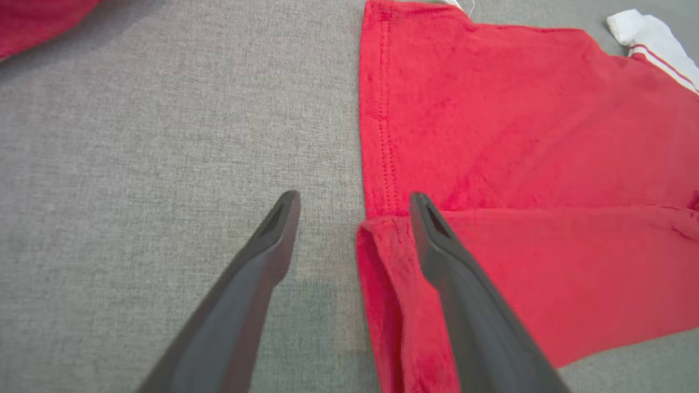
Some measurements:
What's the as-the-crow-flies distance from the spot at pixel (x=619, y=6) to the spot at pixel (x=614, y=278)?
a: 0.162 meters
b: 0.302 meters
b

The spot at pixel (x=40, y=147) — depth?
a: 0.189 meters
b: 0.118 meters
b

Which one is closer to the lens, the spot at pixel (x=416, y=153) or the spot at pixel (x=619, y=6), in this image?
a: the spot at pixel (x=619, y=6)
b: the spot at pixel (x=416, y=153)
b

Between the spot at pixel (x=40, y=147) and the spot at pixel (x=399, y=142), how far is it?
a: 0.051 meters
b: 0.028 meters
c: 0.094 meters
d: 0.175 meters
d

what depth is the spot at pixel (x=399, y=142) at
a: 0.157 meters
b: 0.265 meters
a

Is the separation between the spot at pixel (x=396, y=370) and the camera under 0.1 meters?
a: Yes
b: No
b

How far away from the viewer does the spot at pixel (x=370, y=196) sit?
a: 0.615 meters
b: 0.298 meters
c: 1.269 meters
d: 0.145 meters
d

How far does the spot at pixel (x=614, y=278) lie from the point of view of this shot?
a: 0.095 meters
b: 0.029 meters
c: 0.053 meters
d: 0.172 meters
d

